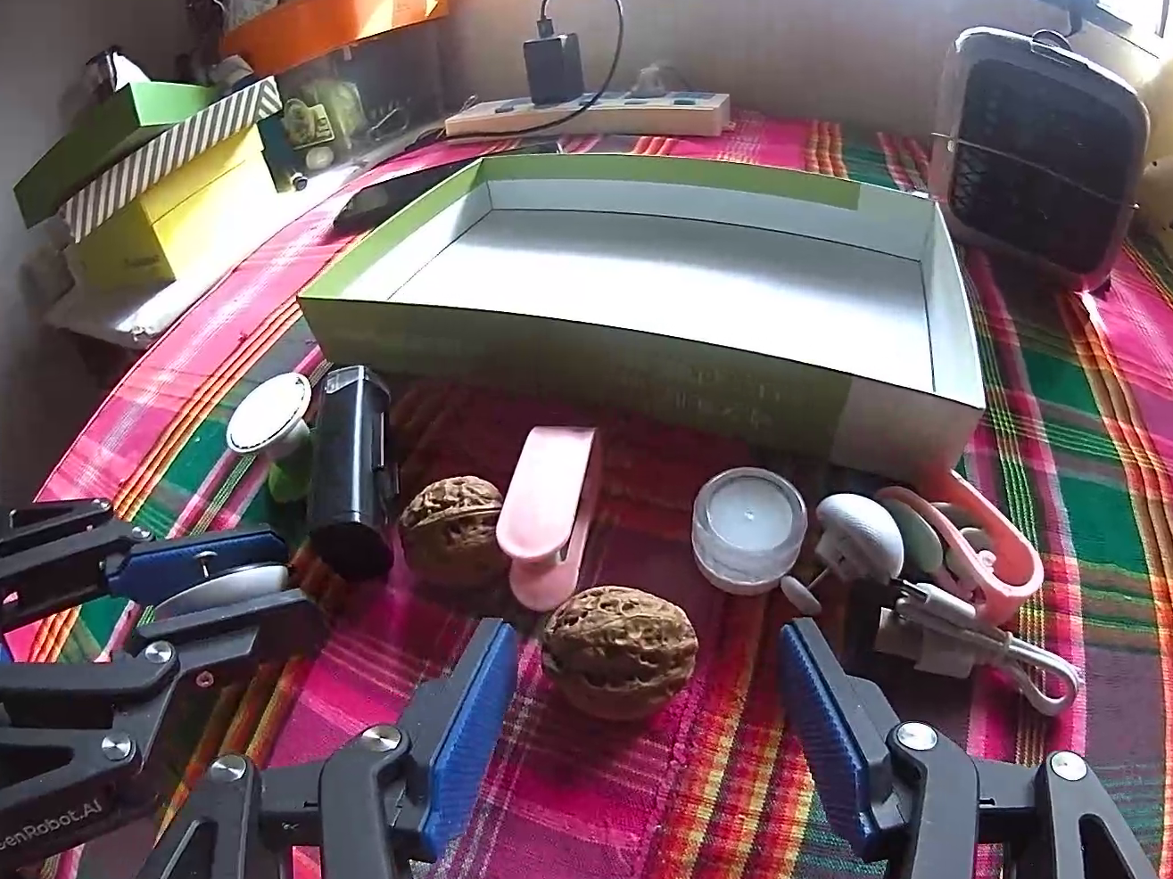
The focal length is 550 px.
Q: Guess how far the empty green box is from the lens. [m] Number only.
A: 0.165
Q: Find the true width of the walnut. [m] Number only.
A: 0.031
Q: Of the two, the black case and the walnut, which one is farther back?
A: black case
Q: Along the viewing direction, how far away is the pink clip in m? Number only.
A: 0.126
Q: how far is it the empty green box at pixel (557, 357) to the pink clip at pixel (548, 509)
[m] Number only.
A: 0.060
